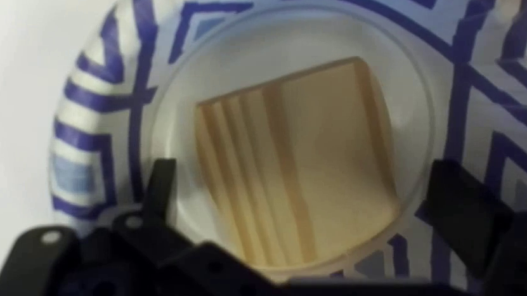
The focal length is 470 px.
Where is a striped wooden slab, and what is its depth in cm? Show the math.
Position in the image: (298, 159)
Opposite edges: (272, 80), (329, 263)
Span in pixels = √((329 - 272)² + (263 - 80)²) = 192 px
Real span ≈ 6.7 cm
Distance = focal length · real span / span in pixels = 470 · 6.7 / 192 = 16.4 cm
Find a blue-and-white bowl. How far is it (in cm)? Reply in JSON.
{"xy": [501, 108], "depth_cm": 12.9}
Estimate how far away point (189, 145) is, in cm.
15.3
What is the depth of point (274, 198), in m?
0.157
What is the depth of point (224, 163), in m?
0.154
